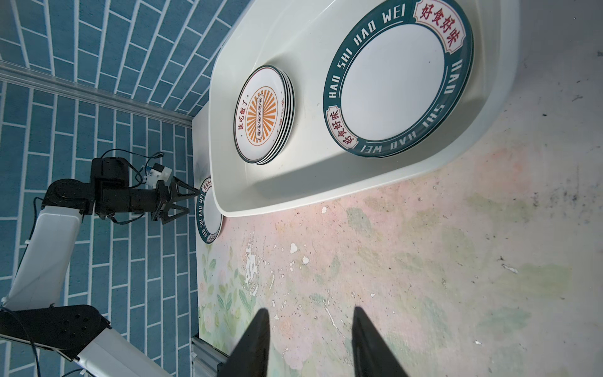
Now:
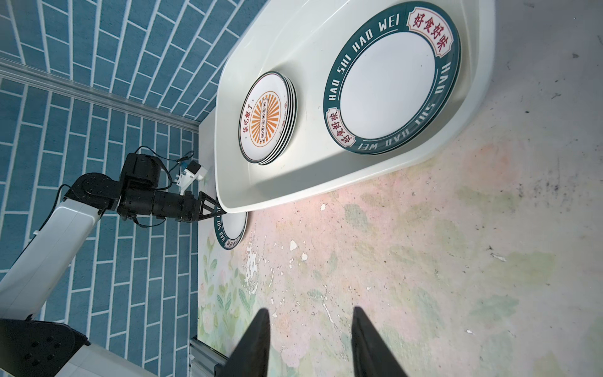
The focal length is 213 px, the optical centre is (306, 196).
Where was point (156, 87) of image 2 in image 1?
[145, 81]
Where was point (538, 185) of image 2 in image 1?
[555, 194]
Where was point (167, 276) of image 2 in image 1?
[166, 276]
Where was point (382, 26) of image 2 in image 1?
[386, 18]
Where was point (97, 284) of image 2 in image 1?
[94, 287]
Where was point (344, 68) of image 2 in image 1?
[345, 63]
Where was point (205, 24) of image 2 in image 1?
[194, 13]
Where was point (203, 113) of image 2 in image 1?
[196, 107]
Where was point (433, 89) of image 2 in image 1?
[443, 88]
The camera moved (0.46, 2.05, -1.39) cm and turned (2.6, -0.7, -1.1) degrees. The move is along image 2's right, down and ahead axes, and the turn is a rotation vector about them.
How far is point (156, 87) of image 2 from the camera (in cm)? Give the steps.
Match in image 1: (145, 81)
Lens distortion: small, but non-square pixels can throw off triangulation
Depth ≈ 65.1 cm
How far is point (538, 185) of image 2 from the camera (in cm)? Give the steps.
Match in image 1: (555, 194)
Lens distortion: small
Without the rotation = (555, 194) rotated by (-2.6, 0.7, 1.1) degrees = (561, 209)
Parallax in y = 209 - 185 = 24 px
Pixels from centre = 209 - 196 = 13 px
Depth = (focal length * move down - pixels from centre * move ahead) / parallax = (213 * 2.05 - 13 * (-1.39)) / 24 = (436.65 - (-18.07)) / 24 = 454.72 / 24 = 18.9 cm
